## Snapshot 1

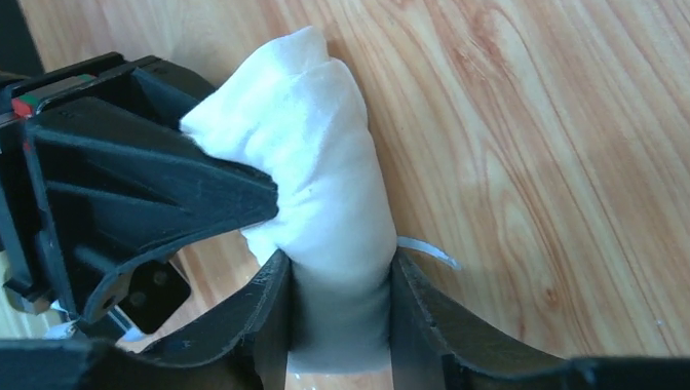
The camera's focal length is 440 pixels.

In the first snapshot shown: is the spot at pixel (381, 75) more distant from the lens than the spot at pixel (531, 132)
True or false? true
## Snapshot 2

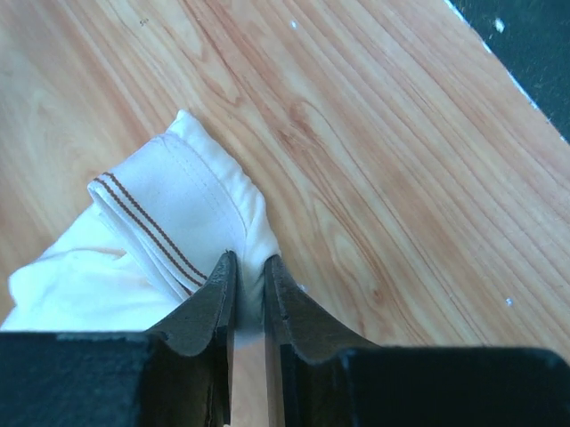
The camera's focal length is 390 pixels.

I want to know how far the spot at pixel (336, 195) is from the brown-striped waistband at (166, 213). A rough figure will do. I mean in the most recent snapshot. Straight-line distance, the spot at pixel (336, 195) to the brown-striped waistband at (166, 213): 7 cm.
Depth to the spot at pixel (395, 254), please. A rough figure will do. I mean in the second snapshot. The camera is separated from the spot at pixel (395, 254) by 14 cm.
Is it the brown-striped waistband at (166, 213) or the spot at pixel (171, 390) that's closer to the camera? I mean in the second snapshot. Between the spot at pixel (171, 390) and the brown-striped waistband at (166, 213), the nearer to the camera turns out to be the spot at pixel (171, 390).
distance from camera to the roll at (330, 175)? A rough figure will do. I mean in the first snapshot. The roll at (330, 175) sits 13 cm from the camera.
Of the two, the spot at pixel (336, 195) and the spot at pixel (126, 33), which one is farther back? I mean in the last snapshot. Depth comparison of the spot at pixel (336, 195) and the spot at pixel (126, 33): the farther is the spot at pixel (126, 33).
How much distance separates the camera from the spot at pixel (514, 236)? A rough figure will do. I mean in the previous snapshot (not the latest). Measured from the camera, the spot at pixel (514, 236) is 12 cm away.
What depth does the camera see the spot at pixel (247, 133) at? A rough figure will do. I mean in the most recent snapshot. The spot at pixel (247, 133) has a depth from the camera of 15 cm.
